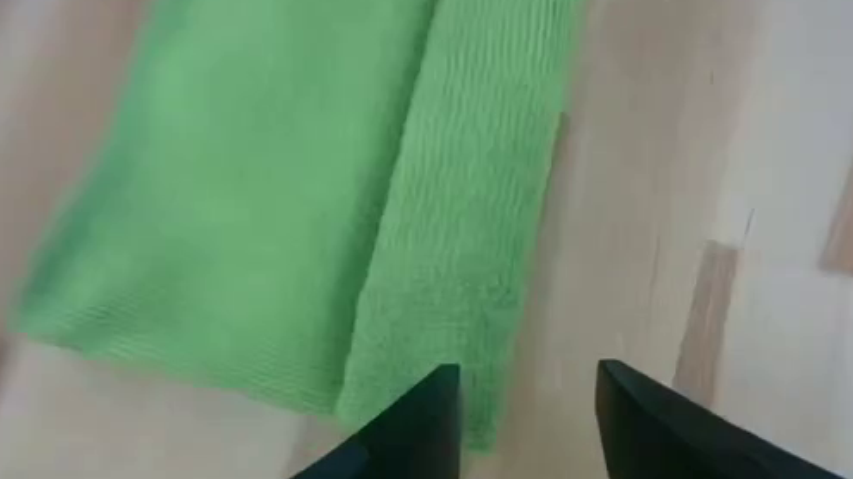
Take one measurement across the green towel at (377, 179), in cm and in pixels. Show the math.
True span ≈ 12.3 cm
Endpoints: (115, 125), (537, 213)
Span in pixels = √((537 − 115)² + (213 − 125)²) = 431 px
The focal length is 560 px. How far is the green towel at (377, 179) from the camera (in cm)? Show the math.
Distance from the camera = focal length × true span / span in pixels = 560 × 12.3 / 431 = 16.0 cm
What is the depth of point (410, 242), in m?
0.142
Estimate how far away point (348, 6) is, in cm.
16.0
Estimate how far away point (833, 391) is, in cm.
13.6
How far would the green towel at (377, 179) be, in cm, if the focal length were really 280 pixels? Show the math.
Distance from the camera = focal length × true span / span in pixels = 280 × 12.3 / 431 = 8.0 cm
